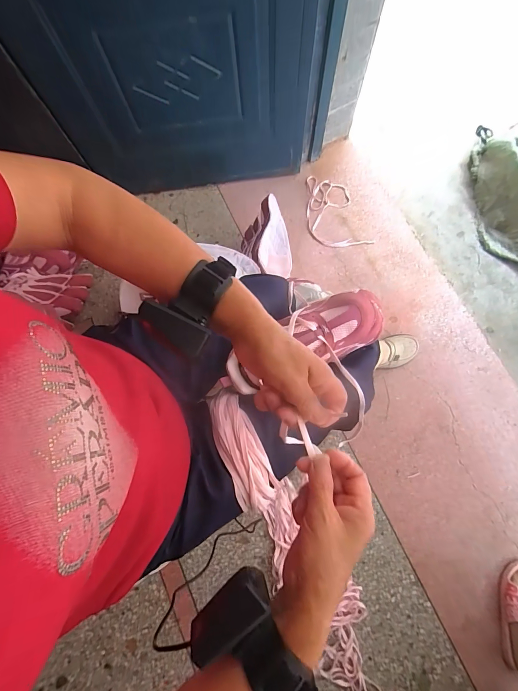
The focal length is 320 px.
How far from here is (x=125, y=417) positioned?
320 millimetres

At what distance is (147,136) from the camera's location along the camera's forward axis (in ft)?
3.104

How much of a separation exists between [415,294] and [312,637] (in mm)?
971

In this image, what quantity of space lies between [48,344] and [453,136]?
1.679 metres

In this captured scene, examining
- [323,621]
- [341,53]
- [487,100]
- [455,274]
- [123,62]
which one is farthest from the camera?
[487,100]

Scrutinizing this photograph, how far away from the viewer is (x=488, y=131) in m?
1.301

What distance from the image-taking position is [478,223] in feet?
3.703

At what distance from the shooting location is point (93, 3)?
0.703m

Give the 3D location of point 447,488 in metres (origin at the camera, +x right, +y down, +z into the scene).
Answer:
(0.518, 0.393, 0.883)

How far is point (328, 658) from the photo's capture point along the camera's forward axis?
78.4cm

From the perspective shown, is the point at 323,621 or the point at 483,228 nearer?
the point at 323,621

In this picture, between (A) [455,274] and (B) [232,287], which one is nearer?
(B) [232,287]

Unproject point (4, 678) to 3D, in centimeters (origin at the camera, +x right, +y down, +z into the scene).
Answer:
(-11.9, 15.6, 15.0)

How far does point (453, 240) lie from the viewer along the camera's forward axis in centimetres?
109.8

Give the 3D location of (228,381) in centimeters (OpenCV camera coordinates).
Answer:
(-4.9, 5.9, 51.9)

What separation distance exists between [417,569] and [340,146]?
1354mm

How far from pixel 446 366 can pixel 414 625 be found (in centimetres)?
68.1

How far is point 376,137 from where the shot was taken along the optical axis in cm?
122.9

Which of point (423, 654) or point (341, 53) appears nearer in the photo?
point (423, 654)

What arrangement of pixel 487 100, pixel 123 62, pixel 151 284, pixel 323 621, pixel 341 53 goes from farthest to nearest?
pixel 487 100, pixel 341 53, pixel 123 62, pixel 151 284, pixel 323 621

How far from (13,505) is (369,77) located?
4.610ft

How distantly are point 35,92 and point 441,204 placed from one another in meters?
1.332

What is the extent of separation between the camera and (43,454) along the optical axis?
0.623 feet
